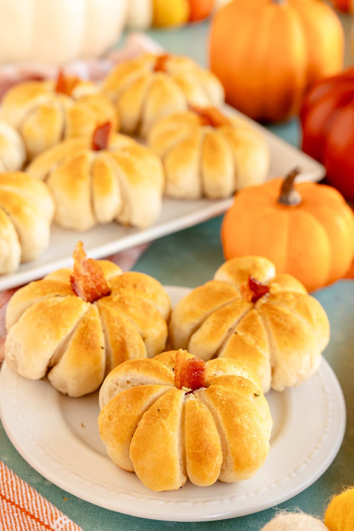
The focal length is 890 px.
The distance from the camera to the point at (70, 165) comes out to 56.2 centimeters.
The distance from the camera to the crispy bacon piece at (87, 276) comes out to 44.9 centimeters.
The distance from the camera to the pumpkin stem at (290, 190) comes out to 54.6 centimeters.
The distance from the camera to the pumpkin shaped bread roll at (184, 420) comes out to 39.7 centimeters.
